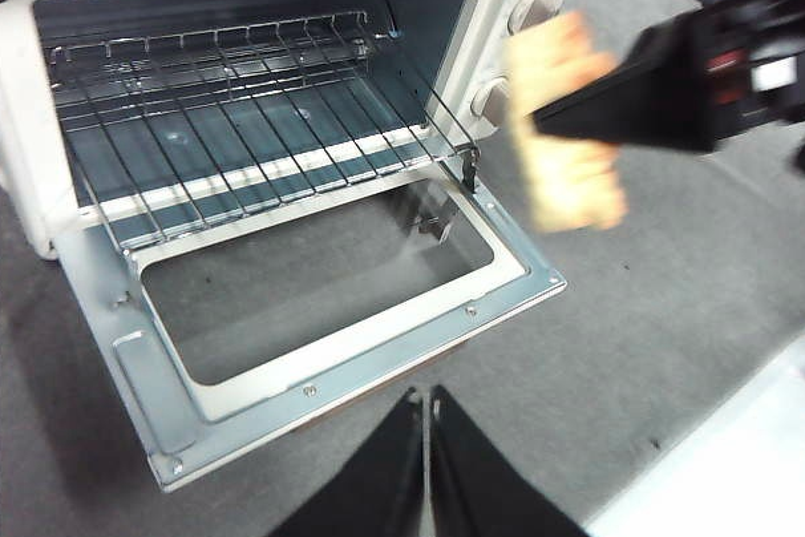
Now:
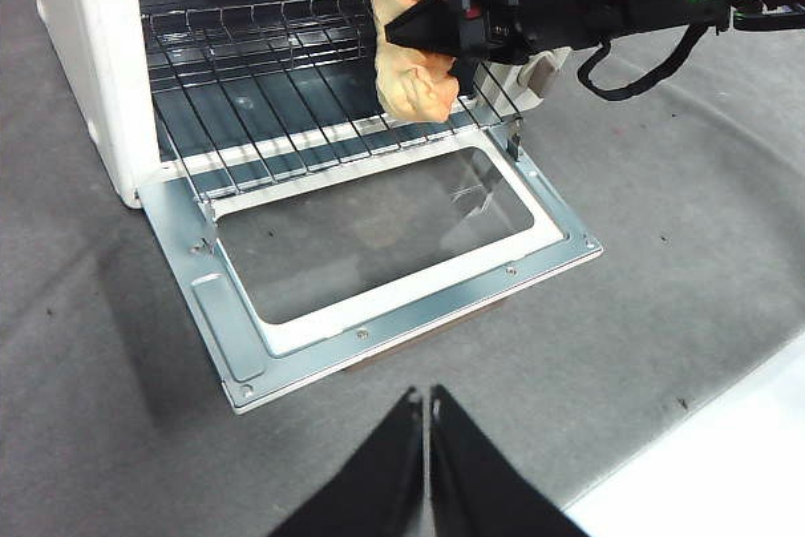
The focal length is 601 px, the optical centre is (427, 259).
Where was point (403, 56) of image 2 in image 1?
moved
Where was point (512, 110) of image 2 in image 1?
[465, 140]
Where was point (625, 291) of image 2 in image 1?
[590, 325]
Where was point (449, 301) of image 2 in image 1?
[406, 347]
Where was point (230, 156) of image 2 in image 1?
[158, 197]
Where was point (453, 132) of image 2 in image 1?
[405, 164]
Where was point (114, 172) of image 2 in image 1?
[25, 220]
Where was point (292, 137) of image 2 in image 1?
[228, 175]
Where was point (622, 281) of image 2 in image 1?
[587, 314]
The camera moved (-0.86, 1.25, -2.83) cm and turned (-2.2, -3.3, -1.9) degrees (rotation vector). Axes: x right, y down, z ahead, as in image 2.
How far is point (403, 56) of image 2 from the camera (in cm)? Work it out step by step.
Match in image 1: it moved, so can't triangulate
Estimated depth ≈ 37.1 cm
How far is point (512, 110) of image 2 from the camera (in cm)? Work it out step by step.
Match in image 1: (465, 140)
Lens distortion: small
With the camera's turn undone = (465, 140) rotated by (2.2, 3.3, 1.9) degrees = (505, 117)
Disparity in x = 505 - 512 = -7 px, too small to triangulate
Estimated depth ≈ 55.1 cm
